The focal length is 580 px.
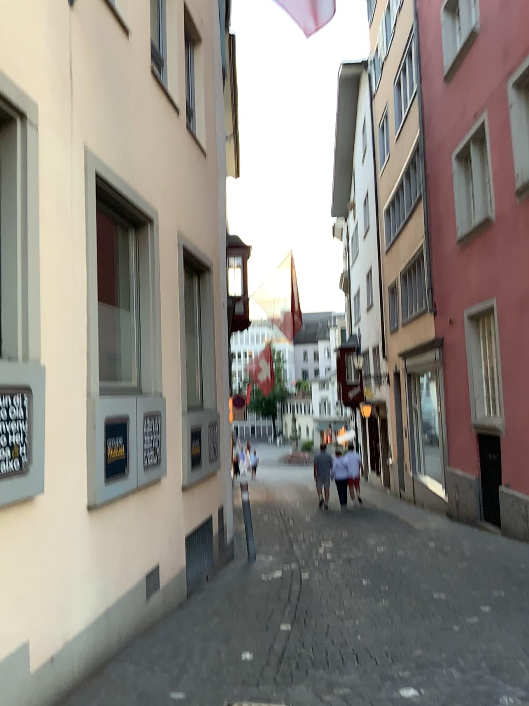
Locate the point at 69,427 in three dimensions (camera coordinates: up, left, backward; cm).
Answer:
(-50, 119, -357)

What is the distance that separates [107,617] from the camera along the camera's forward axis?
404 cm

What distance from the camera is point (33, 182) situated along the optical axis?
3277mm

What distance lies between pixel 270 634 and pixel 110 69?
454cm

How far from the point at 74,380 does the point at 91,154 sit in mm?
1614

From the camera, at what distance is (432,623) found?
4328 millimetres

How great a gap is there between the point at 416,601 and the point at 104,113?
15.0 ft

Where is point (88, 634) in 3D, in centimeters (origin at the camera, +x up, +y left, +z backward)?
(-186, 113, -376)

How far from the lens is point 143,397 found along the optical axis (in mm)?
4973

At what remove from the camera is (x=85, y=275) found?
3859 millimetres

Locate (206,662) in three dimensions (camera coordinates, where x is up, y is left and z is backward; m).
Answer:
(-2.13, 0.38, -3.94)

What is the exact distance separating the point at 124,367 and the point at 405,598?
119 inches

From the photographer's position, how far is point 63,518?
3.49 metres

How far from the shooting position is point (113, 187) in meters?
4.52

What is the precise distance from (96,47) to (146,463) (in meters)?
3.24

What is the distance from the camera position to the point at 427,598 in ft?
15.8

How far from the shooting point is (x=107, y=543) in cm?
408
